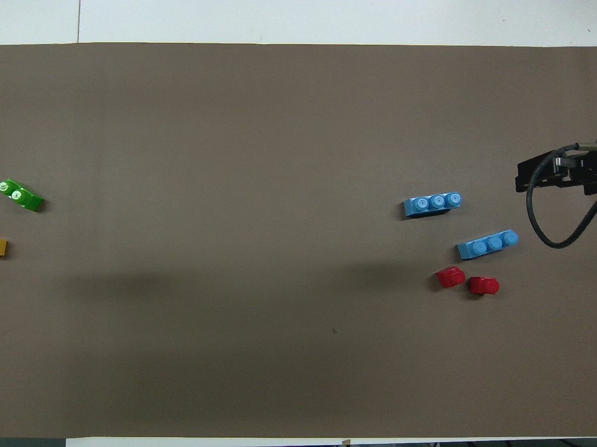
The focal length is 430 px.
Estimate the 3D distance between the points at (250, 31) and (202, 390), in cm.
74.4
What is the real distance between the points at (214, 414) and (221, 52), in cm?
73.0
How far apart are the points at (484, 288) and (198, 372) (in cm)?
57.0
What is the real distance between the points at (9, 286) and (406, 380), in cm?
79.9
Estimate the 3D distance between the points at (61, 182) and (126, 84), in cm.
24.4
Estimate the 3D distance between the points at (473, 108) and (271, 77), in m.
0.425
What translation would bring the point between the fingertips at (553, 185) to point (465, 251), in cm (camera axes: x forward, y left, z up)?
26.8, -1.6, -10.5
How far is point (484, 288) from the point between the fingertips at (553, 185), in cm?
30.0
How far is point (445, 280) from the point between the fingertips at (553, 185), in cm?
30.9
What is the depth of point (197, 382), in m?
0.820
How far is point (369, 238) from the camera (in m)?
0.853
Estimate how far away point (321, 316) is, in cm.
83.9
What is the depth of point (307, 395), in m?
0.818
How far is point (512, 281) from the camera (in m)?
0.844
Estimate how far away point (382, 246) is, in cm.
85.2
